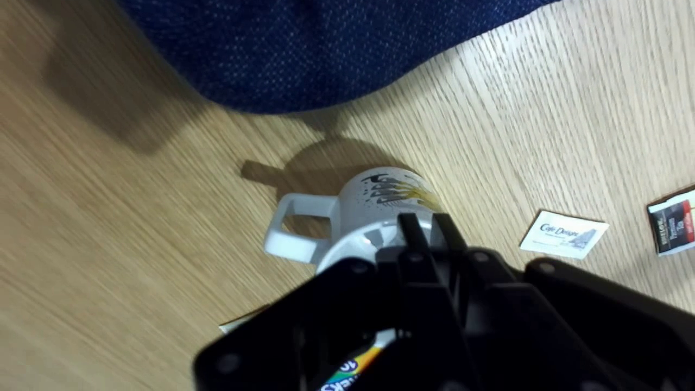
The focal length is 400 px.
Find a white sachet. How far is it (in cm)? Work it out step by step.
Location: (564, 234)
Opposite edges: (528, 228), (597, 243)
Span in pixels = √((597 − 528)² + (243 − 228)²) = 71 px
Actual span ≈ 5.9 cm
Depth = focal length × actual span ÷ span in pixels = 400 × 5.9 ÷ 71 = 33.2 cm
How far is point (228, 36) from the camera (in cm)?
17.9
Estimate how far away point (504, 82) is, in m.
0.258
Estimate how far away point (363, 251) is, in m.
0.210
